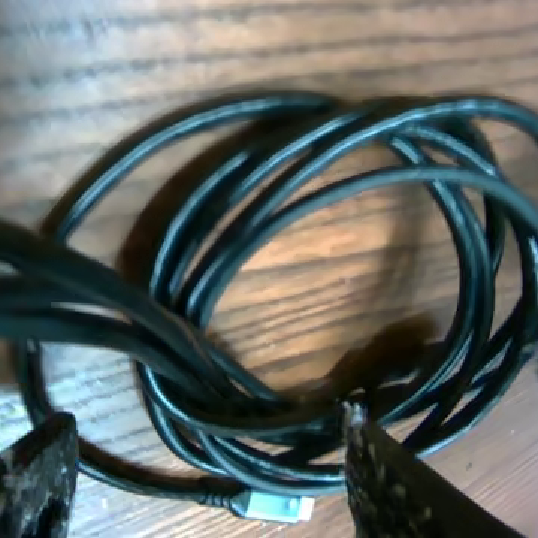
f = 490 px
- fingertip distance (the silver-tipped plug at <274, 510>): 65 millimeters
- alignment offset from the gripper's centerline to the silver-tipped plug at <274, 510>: right by 17 millimeters, then down by 56 millimeters
